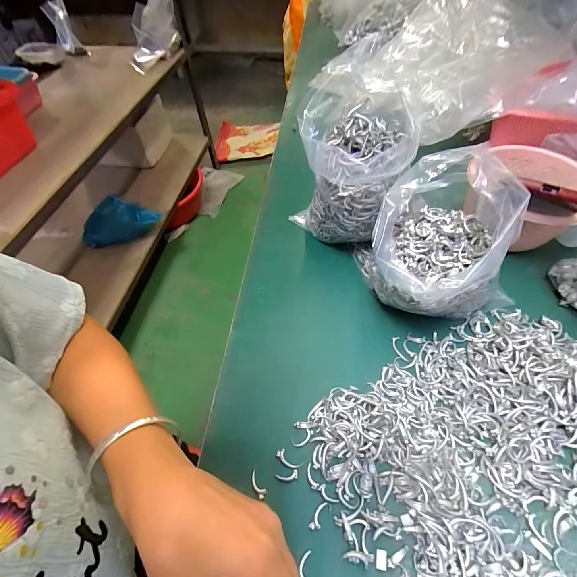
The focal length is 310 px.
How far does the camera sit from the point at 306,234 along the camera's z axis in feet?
1.469

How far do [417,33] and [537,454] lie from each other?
667 millimetres

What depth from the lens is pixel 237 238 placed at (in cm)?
144.0

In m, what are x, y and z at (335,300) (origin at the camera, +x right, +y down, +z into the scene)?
(0.058, 0.015, 0.378)

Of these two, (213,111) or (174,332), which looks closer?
(174,332)

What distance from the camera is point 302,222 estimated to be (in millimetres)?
451

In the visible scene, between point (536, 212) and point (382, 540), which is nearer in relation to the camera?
point (382, 540)

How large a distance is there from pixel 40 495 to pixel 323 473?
0.668ft

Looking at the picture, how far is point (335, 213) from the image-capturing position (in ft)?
1.191

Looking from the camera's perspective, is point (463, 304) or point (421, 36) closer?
point (463, 304)

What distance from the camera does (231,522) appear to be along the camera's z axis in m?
0.171

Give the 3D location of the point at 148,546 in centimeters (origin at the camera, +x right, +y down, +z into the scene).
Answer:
(-7.5, 13.8, 16.3)

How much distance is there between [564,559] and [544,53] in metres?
0.692

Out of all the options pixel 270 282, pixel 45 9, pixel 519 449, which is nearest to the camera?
pixel 519 449

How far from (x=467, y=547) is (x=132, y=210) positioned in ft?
3.906

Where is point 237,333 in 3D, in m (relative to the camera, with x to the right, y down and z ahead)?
(-0.059, 0.052, 0.353)

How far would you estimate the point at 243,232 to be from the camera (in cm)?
144.9

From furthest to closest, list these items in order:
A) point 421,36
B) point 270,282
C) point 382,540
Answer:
1. point 421,36
2. point 270,282
3. point 382,540

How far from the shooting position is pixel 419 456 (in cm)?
27.6

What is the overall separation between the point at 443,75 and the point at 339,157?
29.2 cm

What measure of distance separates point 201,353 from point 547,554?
1.103 meters

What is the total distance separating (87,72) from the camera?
119.2 centimetres

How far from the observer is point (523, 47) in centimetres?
51.0
